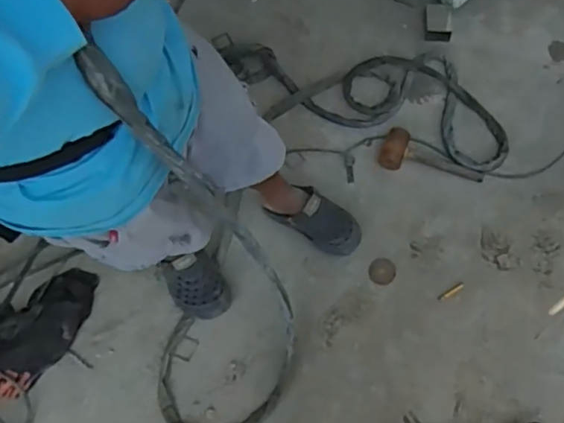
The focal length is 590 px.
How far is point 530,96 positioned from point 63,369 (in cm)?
139.1

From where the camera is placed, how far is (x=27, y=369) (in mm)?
1418

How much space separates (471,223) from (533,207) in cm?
17.4

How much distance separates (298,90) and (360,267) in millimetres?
531

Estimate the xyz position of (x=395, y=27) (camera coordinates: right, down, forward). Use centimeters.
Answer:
(33.7, -54.5, 169.6)

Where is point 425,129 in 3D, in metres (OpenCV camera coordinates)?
(0.392, -0.222, 1.551)

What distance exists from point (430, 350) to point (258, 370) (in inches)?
16.08

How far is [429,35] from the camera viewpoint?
1662 mm

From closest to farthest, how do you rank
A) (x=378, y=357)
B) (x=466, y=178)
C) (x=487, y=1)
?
(x=378, y=357)
(x=466, y=178)
(x=487, y=1)

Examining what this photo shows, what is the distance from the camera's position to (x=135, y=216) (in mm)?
799

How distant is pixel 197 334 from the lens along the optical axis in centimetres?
143.4

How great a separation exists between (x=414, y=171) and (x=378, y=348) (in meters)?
0.464

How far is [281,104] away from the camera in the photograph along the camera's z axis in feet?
5.311

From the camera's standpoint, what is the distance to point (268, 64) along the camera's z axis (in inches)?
65.52

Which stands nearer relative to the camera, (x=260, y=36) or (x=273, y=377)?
(x=273, y=377)

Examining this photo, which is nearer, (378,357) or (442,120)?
(378,357)

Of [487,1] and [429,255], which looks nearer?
[429,255]

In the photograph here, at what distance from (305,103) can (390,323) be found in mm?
642

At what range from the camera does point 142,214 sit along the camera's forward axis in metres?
0.809

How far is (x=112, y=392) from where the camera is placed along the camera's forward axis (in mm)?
1397

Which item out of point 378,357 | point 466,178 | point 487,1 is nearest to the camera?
point 378,357

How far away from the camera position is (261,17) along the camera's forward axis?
1.774 metres

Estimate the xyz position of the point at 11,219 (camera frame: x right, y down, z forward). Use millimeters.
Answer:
(-329, 9, 769)
